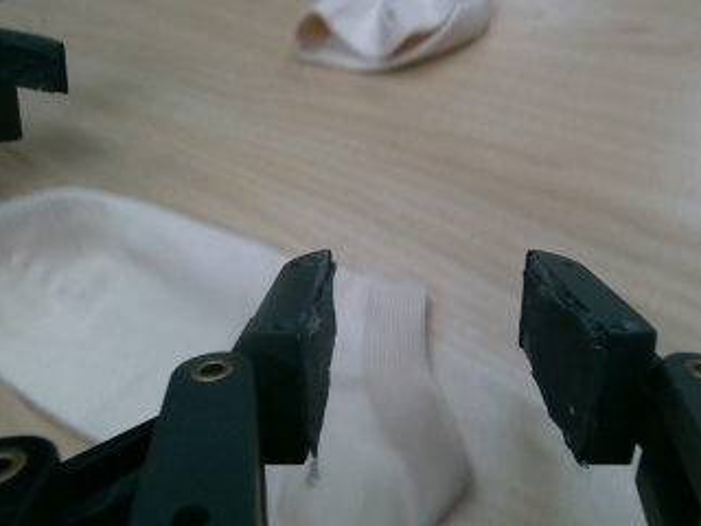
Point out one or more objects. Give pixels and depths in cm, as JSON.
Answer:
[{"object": "flat sock", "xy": [93, 318], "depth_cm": 18.4}]

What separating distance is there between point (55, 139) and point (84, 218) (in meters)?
0.078

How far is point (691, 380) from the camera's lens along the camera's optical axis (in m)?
0.058

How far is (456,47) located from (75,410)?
218mm

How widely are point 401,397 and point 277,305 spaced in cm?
6.8

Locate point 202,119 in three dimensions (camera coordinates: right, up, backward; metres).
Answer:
(-0.073, 0.071, -0.243)

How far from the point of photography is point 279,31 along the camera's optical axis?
0.276 meters

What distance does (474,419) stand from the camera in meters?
0.128

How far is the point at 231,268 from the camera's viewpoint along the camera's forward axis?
7.14 inches

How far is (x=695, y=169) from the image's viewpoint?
6.07 inches

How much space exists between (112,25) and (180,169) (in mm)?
182

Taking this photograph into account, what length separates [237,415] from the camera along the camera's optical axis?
2.47 inches

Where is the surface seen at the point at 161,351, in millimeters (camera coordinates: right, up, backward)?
(-64, -30, -167)

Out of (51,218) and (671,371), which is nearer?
(671,371)

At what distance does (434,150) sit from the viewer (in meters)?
0.191

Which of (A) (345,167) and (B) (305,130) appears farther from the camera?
(B) (305,130)

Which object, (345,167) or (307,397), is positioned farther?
(345,167)

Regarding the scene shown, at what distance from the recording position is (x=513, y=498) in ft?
0.375
